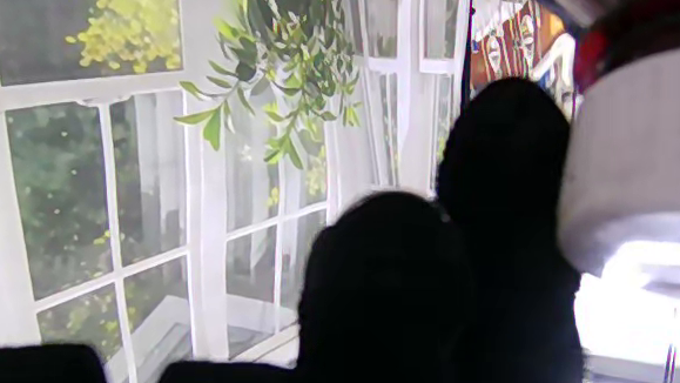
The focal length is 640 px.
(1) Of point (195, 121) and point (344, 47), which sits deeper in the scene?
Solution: Point (344, 47)
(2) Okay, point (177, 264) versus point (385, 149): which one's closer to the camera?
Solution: Point (177, 264)
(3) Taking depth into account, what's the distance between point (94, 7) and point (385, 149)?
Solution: 65.5 cm
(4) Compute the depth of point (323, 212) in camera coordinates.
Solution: 94.9 cm
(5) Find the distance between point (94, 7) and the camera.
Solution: 53.9 cm
